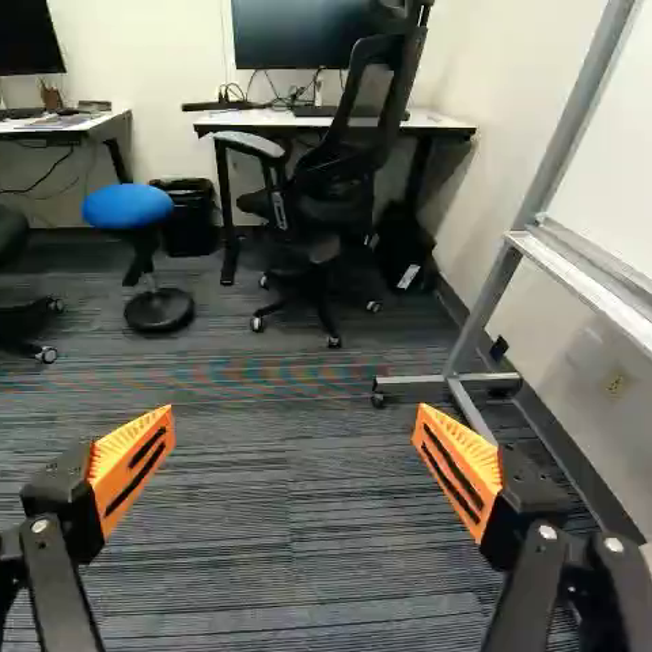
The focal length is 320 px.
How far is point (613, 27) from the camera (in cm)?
54.5
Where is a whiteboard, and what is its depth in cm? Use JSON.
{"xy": [632, 193], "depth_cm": 55.3}
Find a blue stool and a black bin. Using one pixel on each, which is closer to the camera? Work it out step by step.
Blue stool: pixel (131, 211), depth ≈ 111.7 cm
Black bin: pixel (190, 231), depth ≈ 200.0 cm
Comparison: 111.7 < 200.0
Closer: blue stool
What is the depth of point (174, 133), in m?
1.81
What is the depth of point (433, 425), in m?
0.16
